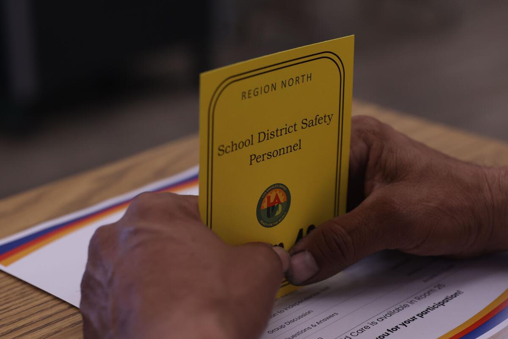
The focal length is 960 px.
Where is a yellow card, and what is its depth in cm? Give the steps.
Position in the image: (276, 143)
Opposite edges: (244, 243), (309, 45)
Size in pixels = √((309 - 244)² + (243 - 45)²) = 208 px
True size ≈ 10.8 cm
Distance = focal length · true size / size in pixels = 960 · 10.8 / 208 = 49.8 cm
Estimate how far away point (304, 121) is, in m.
0.509
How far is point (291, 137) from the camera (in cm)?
50.6
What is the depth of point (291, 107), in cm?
50.0
